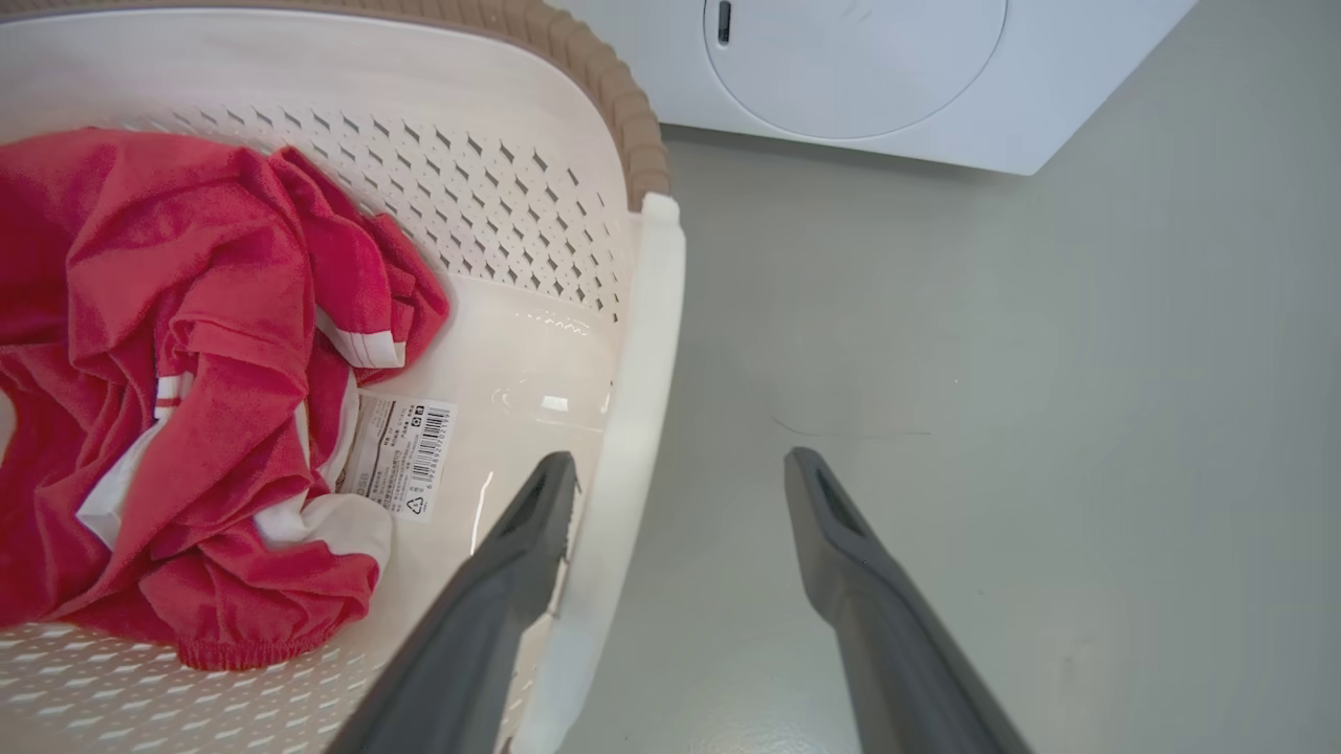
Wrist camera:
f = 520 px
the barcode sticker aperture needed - 4 centimetres.
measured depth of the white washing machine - 20 centimetres.
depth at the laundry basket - 17 centimetres.
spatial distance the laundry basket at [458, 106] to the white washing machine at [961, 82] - 19 centimetres.
